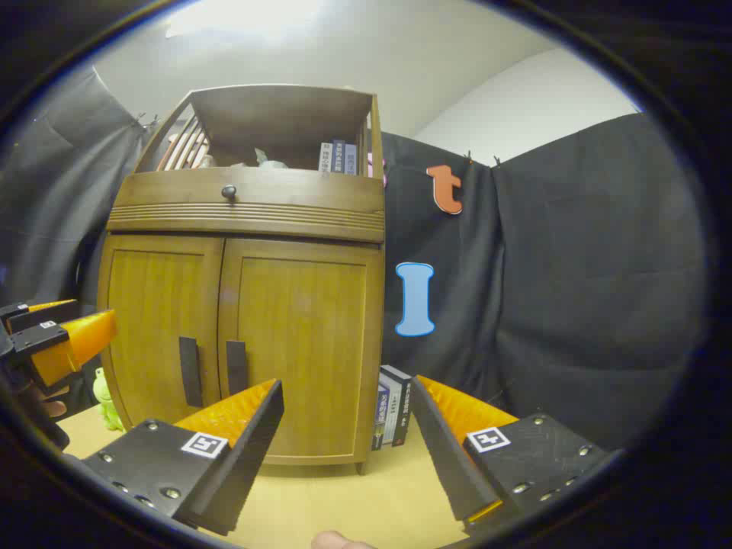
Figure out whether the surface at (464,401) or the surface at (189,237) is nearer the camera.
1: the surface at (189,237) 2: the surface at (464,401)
2: the surface at (464,401)
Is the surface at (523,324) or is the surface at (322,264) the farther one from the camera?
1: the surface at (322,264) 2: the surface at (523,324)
2: the surface at (523,324)
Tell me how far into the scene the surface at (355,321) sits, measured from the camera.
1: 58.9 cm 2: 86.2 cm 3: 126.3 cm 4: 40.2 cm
4: 40.2 cm
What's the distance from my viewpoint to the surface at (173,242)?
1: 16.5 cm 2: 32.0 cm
2: 32.0 cm
